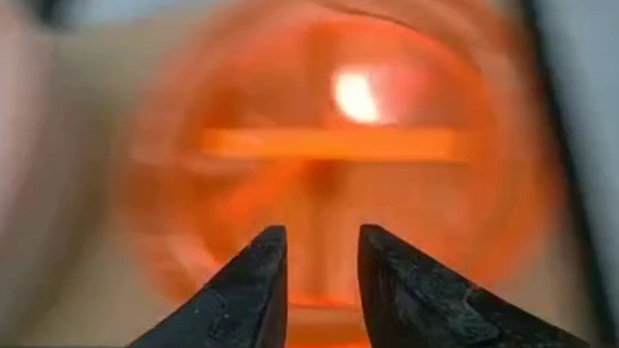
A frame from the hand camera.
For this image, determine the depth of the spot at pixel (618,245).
About 289 millimetres.

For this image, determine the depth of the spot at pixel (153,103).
About 209 millimetres.

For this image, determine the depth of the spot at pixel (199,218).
About 189 millimetres.

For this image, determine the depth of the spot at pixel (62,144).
About 211 millimetres.

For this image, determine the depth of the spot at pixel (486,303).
About 70 millimetres.

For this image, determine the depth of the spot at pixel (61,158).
About 210 millimetres.

